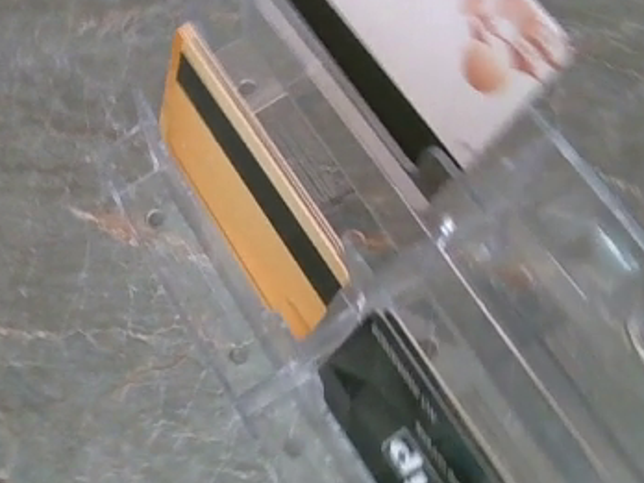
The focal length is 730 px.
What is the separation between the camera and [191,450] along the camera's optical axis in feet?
0.797

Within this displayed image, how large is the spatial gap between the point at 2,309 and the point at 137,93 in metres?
0.101

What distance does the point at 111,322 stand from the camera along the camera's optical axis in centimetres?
25.9

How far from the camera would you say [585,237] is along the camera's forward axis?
255 millimetres

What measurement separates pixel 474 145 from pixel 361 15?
43 mm

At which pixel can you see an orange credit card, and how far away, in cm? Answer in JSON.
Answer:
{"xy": [245, 180], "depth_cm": 20.4}

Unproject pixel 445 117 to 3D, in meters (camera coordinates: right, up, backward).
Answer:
(0.028, 0.029, -0.177)

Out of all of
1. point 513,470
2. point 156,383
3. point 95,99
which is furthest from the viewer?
point 95,99

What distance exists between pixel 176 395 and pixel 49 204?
3.68 inches

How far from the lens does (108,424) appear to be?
24.7cm

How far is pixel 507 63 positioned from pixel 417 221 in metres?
0.046

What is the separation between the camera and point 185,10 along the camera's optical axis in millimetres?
298

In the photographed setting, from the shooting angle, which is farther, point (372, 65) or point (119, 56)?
point (119, 56)

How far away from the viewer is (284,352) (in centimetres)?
25.0

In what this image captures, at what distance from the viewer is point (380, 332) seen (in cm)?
18.1

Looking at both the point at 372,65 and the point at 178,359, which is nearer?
the point at 372,65

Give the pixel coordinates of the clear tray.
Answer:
(624, 309)

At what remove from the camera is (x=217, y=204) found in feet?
0.719

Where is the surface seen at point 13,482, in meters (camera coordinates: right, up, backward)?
(-0.110, -0.087, -0.243)
